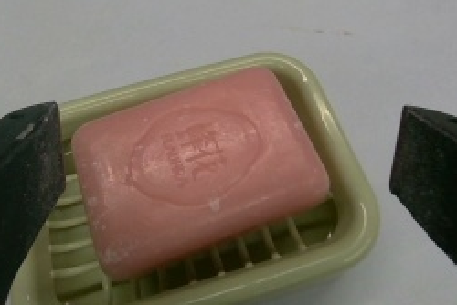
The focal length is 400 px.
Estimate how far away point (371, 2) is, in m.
0.21
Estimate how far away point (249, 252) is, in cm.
13.3
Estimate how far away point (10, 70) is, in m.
0.20
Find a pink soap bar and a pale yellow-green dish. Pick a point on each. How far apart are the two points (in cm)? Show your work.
Pink soap bar: pixel (200, 165), depth ≈ 12.6 cm
Pale yellow-green dish: pixel (308, 247), depth ≈ 13.0 cm
Difference in the image plane ≈ 4.5 cm
Depth difference = 13.0 - 12.6 = 0.4 cm
Distance = √(difference in the image plane² + depth difference²) = √(4.5² + 0.4²) = 4.5 cm
